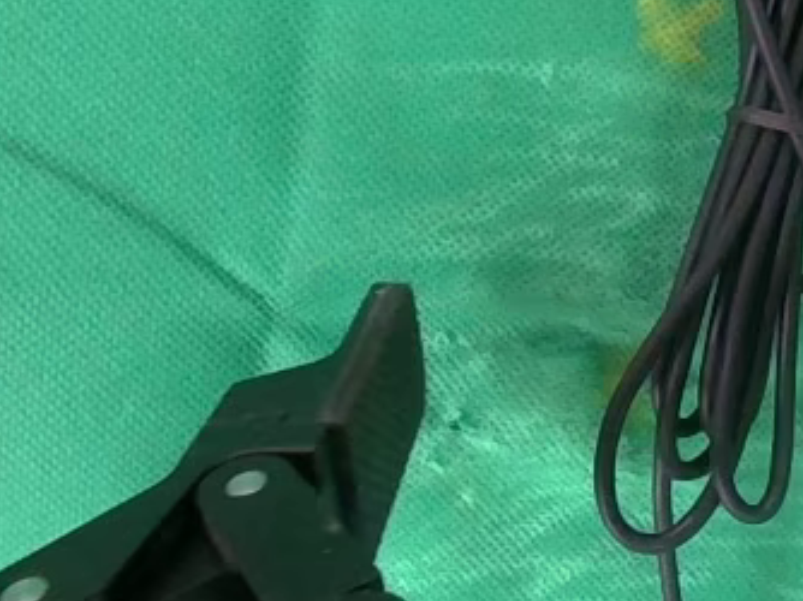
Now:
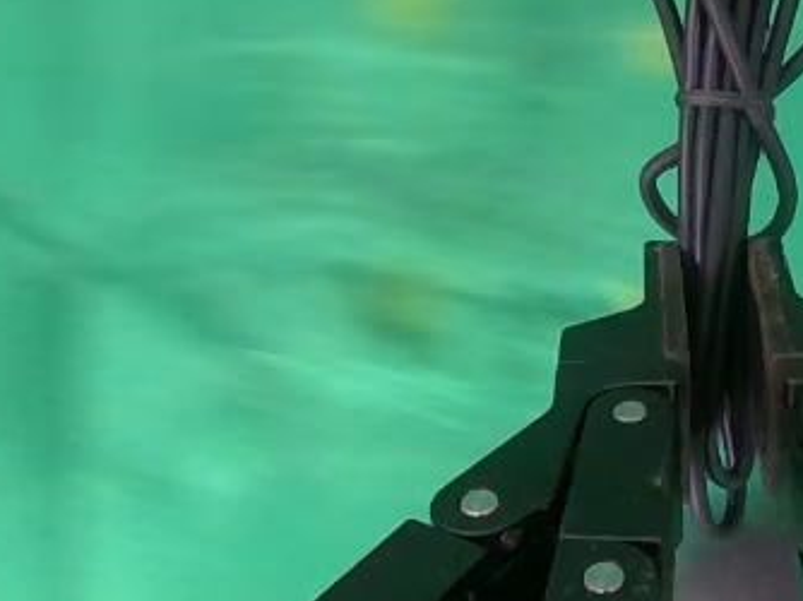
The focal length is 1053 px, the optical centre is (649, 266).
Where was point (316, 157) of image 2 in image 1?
[551, 203]
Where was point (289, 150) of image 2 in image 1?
[521, 193]
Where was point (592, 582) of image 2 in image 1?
on the gripper
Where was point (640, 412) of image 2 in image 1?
on the gripper
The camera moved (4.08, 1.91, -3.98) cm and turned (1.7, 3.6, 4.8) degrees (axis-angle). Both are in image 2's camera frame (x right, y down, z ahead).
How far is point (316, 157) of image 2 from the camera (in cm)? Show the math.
Match in image 1: (551, 203)
Lens distortion: small
With the camera's turn undone = (551, 203) rotated by (-1.7, -3.6, -4.8) degrees = (480, 245)
Parallax in x = 480 - 316 = 164 px
Pixels from centre = 480 - 649 = -169 px
Depth = (focal length · move right - pixels from centre · move ahead) / parallax = (1053 · 4.08 - (-169) · (-3.98)) / 164 = (4296.24 - 672.62) / 164 = 3623.62 / 164 = 22.1 cm
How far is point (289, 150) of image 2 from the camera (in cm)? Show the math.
Match in image 1: (521, 193)
Lens distortion: small
With the camera's turn undone = (521, 193) rotated by (-1.7, -3.6, -4.8) degrees = (449, 238)
Parallax in x = 449 - 289 = 160 px
Pixels from centre = 449 - 649 = -200 px
Depth = (focal length · move right - pixels from centre · move ahead) / parallax = (1053 · 4.08 - (-200) · (-3.98)) / 160 = (4296.24 - 796) / 160 = 3500.24 / 160 = 21.9 cm
